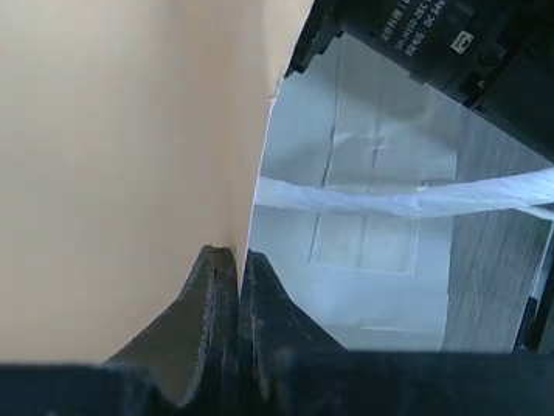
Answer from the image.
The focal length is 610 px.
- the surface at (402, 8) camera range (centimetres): 19.7
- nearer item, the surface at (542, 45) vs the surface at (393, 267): surface at (542, 45)
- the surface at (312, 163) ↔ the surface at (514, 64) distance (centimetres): 21.6
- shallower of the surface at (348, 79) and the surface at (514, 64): surface at (514, 64)
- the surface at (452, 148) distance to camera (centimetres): 43.1
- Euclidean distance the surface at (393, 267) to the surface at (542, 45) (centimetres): 24.1
